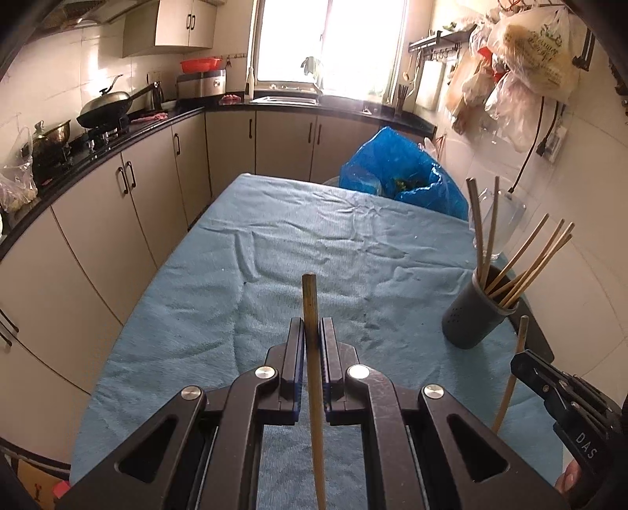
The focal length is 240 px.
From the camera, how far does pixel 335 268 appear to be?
0.373 meters

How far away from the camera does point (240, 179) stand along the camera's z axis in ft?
1.796

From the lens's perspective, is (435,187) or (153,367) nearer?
(153,367)

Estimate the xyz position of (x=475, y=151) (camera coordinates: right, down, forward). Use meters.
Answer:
(0.692, -0.473, 0.770)

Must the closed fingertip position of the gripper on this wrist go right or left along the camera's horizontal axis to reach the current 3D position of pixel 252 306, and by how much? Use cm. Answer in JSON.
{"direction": "left", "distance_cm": 7.6}

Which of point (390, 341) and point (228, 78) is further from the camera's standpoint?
point (228, 78)

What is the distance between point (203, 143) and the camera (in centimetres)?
134.9

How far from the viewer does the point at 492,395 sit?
0.753 feet

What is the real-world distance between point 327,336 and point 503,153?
928mm

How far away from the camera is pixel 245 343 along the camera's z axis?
0.263m

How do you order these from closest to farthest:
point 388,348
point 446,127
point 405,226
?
1. point 388,348
2. point 405,226
3. point 446,127

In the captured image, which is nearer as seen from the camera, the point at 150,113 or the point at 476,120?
the point at 476,120

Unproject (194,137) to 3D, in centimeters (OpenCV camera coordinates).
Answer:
(-72.5, -77.1, 121.2)

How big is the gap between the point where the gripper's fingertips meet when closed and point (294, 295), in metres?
0.196

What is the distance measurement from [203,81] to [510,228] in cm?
164.0

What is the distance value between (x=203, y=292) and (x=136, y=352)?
0.419ft

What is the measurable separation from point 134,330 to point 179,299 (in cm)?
8.0

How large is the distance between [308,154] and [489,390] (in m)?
1.471

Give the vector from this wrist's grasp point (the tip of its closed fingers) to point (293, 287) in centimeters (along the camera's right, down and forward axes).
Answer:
(-2.6, 0.0, 20.4)

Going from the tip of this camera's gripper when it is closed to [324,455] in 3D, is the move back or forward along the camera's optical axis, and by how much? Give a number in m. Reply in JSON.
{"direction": "forward", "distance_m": 0.051}

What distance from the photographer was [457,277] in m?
0.393

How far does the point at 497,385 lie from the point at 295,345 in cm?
34.5

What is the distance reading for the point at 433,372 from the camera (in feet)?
0.850

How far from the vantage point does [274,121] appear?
126.6cm

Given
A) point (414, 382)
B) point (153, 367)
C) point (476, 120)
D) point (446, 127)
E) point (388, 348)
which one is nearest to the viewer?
point (153, 367)

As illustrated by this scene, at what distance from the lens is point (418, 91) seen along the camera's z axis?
128.1 centimetres

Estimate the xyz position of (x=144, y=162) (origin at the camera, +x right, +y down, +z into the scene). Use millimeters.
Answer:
(-776, -464, 850)
